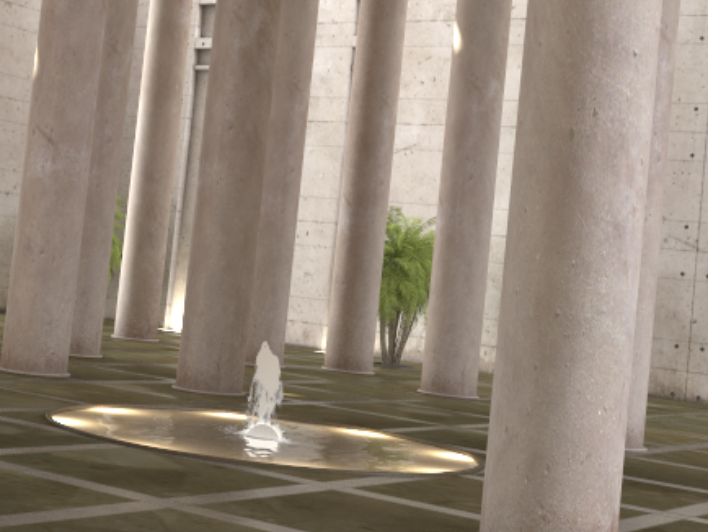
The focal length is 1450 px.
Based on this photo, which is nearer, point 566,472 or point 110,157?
point 566,472

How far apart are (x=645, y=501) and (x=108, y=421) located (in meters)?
4.61

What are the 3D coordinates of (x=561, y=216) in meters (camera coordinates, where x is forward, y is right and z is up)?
(8.61, 1.20, 0.30)

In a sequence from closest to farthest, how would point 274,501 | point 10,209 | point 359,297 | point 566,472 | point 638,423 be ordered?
point 566,472
point 274,501
point 638,423
point 359,297
point 10,209

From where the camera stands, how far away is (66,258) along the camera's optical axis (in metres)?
16.9

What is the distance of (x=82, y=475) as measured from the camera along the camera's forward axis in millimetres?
9600

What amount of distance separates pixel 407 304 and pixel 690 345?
4967 mm

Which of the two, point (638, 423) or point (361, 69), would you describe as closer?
point (638, 423)

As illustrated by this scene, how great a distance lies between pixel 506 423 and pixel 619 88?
81.5 inches

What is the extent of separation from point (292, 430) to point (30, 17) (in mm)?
20441

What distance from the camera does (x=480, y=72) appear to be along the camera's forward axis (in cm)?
2100

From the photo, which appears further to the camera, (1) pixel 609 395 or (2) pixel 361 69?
(2) pixel 361 69

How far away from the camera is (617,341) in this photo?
28.4 ft

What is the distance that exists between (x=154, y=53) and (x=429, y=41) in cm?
595

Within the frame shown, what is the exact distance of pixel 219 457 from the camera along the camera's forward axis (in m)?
11.2

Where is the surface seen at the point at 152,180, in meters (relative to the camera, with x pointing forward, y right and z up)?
(26.35, -3.70, 1.57)

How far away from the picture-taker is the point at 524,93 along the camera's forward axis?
888 cm

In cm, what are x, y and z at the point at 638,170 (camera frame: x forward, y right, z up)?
(872, 167, 57)

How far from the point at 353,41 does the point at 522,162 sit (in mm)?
21742

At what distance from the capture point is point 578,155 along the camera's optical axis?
28.2 feet

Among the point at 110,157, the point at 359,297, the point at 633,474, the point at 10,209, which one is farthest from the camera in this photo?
the point at 10,209

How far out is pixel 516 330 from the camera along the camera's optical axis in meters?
8.74

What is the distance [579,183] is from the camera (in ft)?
28.2
